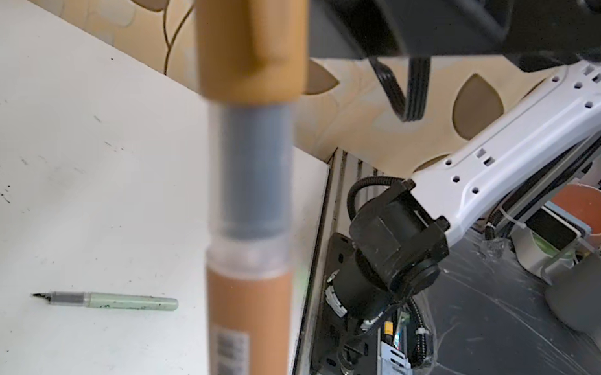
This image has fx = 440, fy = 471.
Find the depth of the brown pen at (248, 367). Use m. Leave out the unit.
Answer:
0.054
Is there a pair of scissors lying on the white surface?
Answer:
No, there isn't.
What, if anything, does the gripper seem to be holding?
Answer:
It seems to be holding an orange-brown pen with a grey and clear middle section, close to the camera.
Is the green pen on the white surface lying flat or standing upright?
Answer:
Lying flat
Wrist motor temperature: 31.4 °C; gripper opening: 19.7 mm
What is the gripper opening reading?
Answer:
19.7 mm
